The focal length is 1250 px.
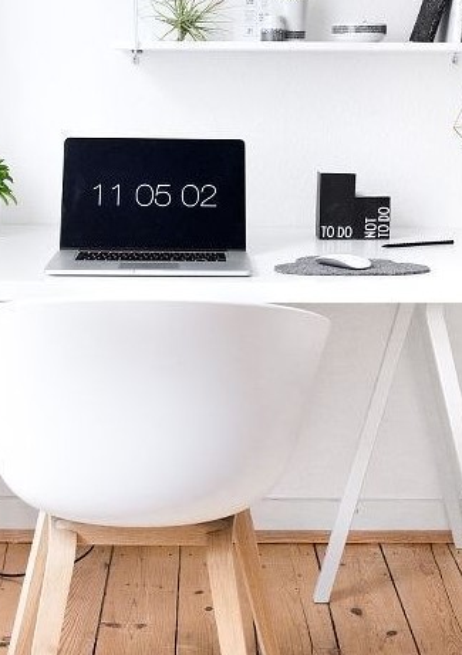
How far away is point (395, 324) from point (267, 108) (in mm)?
608

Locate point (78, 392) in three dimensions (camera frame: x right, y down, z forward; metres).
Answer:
(-0.22, 0.09, 1.78)

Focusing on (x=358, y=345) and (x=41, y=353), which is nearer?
(x=41, y=353)

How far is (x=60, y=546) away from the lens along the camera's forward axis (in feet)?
6.40

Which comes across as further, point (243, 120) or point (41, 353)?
point (243, 120)

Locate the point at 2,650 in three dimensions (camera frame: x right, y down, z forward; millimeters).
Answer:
(-451, 634, 2479)

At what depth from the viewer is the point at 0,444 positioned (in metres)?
1.88

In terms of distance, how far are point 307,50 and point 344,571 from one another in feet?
3.90

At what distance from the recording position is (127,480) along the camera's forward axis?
1831 millimetres

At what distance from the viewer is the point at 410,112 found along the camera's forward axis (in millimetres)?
2911

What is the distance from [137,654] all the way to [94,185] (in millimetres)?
969

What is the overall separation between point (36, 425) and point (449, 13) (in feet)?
4.74

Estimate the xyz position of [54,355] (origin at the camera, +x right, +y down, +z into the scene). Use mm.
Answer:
(-248, 40, 1751)

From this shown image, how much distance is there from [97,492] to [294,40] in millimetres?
1278

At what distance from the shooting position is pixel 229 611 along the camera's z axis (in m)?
1.94

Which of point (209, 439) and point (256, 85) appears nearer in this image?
point (209, 439)

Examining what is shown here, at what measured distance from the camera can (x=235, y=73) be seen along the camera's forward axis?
9.45 ft

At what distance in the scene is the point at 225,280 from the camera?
226 cm

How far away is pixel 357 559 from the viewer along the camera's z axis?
2.98 meters

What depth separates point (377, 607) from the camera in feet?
8.90

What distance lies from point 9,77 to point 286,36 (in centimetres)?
66
